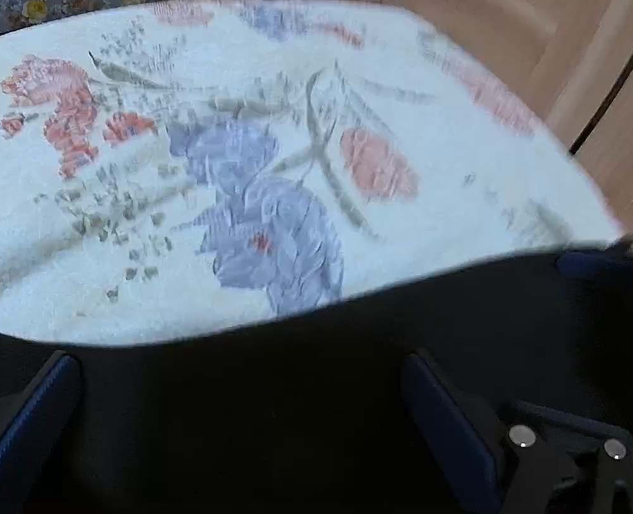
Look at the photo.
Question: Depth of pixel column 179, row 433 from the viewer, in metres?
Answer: About 0.094 m.

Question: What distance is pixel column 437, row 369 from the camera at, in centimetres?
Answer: Around 10.4 cm.

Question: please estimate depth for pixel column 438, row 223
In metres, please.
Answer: 0.197 m from the camera.

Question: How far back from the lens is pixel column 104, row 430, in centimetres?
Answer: It's about 8.7 cm away.

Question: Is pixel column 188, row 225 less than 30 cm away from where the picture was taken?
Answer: yes

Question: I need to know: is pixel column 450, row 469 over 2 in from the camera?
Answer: yes

